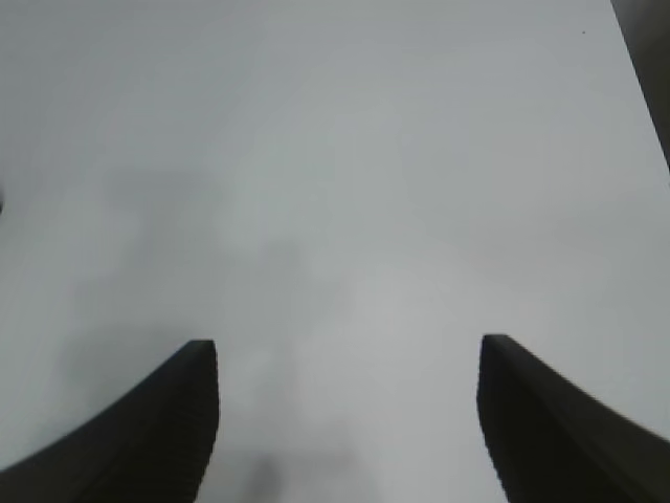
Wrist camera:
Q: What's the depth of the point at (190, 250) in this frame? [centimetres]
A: 36.8cm
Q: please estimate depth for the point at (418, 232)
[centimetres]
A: 37.6cm
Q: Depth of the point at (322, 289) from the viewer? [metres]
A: 0.353m
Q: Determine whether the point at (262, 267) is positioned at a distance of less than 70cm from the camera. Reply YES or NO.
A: YES
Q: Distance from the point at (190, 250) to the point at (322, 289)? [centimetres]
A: 9.8cm
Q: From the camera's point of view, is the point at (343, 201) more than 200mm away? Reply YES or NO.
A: YES
